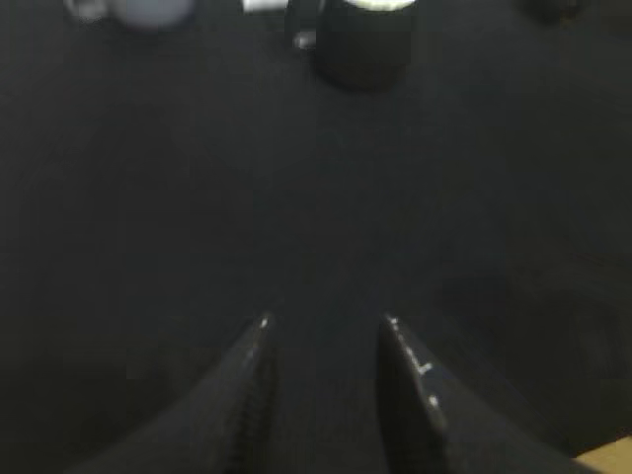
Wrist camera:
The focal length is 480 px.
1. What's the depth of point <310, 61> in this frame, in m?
roughly 0.476 m
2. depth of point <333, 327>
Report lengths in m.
roughly 0.314 m
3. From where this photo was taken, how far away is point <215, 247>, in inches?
roughly 13.5 in
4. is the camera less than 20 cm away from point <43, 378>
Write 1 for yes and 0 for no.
0
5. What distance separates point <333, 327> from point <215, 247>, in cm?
roughly 10.0 cm
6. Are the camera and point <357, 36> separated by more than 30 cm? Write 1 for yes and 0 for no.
1
